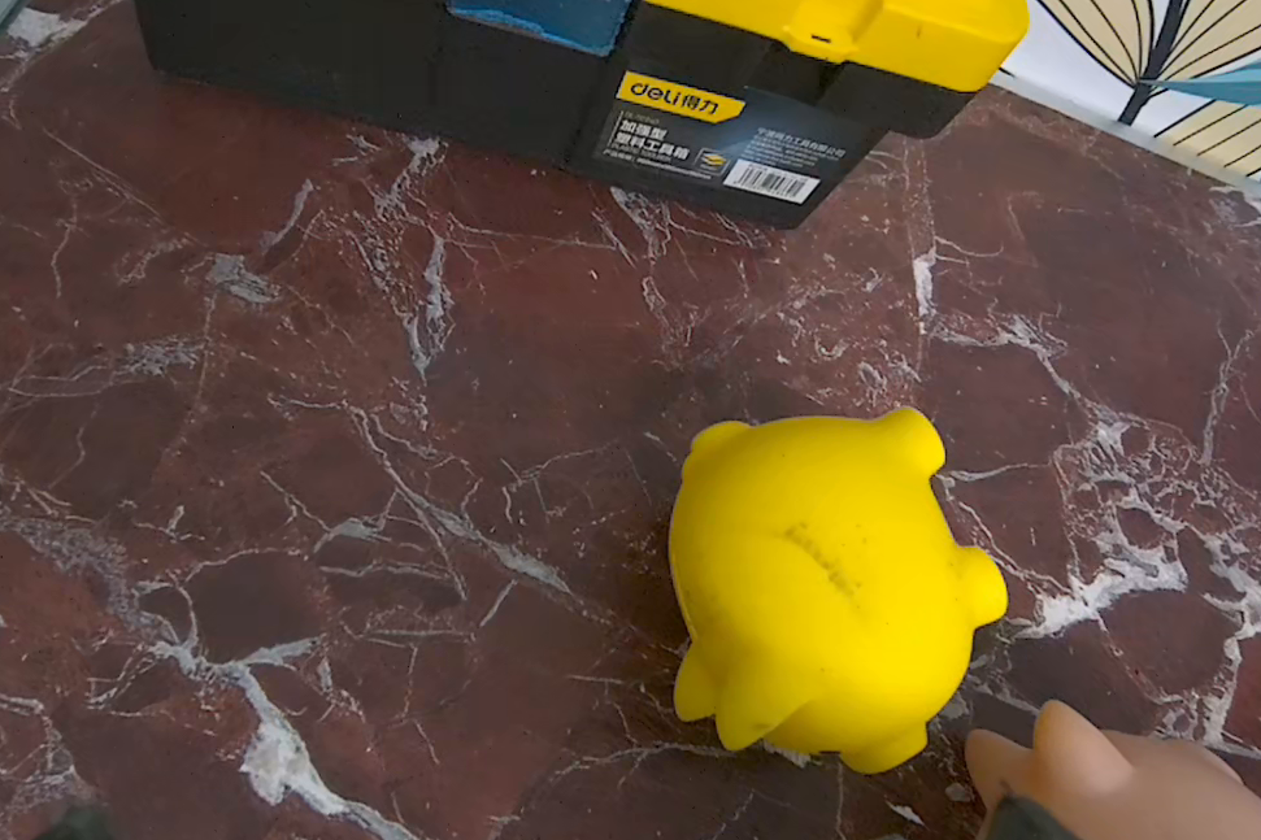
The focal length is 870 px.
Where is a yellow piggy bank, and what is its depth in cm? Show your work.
Location: (830, 586)
Opposite edges: (680, 598), (1004, 587)
Size in the image = √((1004 − 680)² + (598 − 587)²) = 324 px
True size ≈ 11.1 cm
Depth = focal length × true size / size in the image = 870 × 11.1 / 324 = 29.8 cm
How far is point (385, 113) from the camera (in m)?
0.41
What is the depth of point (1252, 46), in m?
0.54
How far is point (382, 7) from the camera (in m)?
0.35
